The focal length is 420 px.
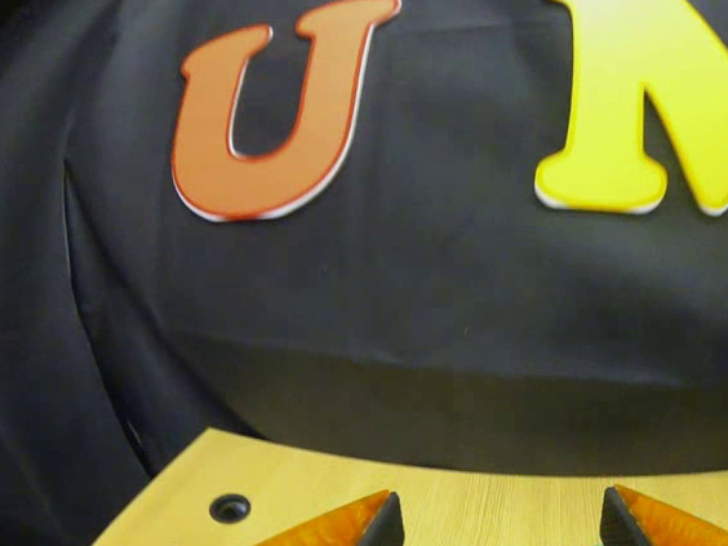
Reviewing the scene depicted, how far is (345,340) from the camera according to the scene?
0.418m

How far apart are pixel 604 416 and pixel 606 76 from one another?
372mm

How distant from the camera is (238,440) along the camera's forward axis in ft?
1.724

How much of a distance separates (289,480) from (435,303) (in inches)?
11.66

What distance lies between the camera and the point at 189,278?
1.627ft

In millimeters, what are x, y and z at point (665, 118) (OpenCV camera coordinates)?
(235, -164, 260)

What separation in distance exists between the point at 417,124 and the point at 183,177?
300 millimetres

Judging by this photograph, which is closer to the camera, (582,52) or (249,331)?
(582,52)

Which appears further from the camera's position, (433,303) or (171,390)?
(171,390)

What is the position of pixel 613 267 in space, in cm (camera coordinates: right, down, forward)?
(20.6, -1.0, 30.0)

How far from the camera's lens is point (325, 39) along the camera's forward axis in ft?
1.217

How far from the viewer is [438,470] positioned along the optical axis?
41.2 centimetres

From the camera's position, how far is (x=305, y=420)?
0.470m

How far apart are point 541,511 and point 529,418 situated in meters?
0.115

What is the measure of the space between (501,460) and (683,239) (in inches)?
12.77

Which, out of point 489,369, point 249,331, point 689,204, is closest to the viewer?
point 689,204

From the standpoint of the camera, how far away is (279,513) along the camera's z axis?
0.376 m

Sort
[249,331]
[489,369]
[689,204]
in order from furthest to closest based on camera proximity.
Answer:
[249,331]
[489,369]
[689,204]

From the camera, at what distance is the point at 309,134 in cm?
40.0

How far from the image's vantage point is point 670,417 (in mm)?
305

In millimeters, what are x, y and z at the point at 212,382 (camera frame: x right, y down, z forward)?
(-219, 155, 527)

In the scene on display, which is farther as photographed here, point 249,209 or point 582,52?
point 249,209

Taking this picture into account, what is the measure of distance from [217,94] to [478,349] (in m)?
0.445
